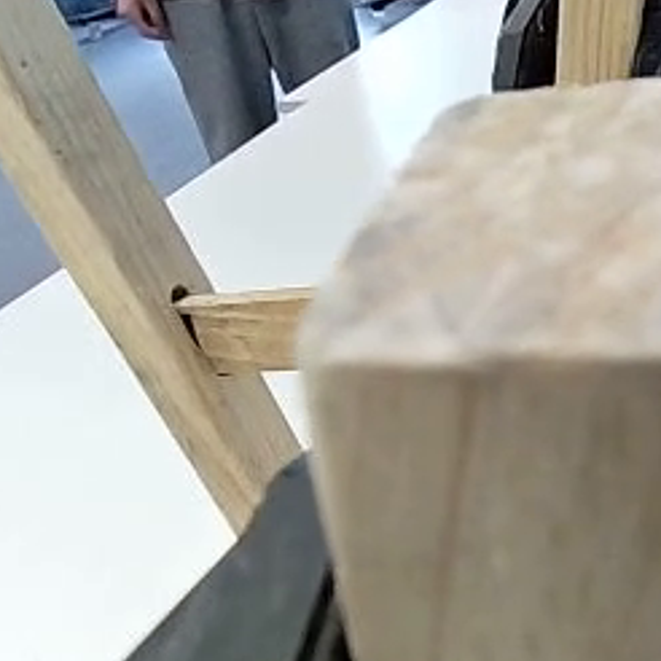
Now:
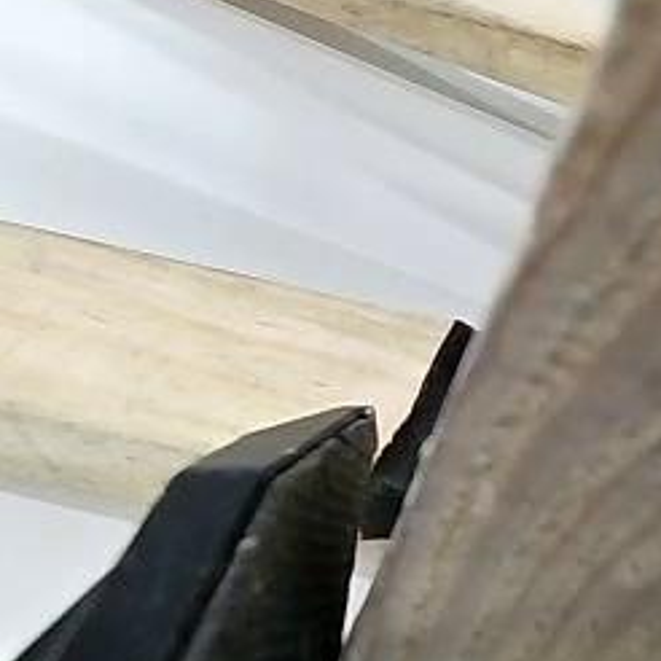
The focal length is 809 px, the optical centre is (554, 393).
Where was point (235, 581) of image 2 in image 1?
on the gripper
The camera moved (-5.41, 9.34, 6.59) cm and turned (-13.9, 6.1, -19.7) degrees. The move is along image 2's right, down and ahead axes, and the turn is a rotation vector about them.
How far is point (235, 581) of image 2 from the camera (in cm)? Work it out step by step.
Match in image 1: it moves with the camera, so can't triangulate
Depth by eye ≈ 6.3 cm
